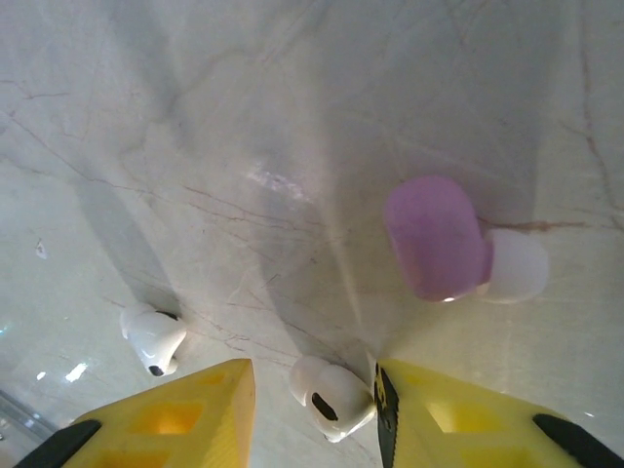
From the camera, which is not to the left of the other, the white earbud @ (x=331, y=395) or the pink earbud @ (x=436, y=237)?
the pink earbud
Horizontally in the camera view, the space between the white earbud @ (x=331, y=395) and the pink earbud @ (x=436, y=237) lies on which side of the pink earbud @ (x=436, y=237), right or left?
left
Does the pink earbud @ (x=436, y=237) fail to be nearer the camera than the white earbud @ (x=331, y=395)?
no
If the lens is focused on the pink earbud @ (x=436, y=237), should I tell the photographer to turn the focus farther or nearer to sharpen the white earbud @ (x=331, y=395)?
farther
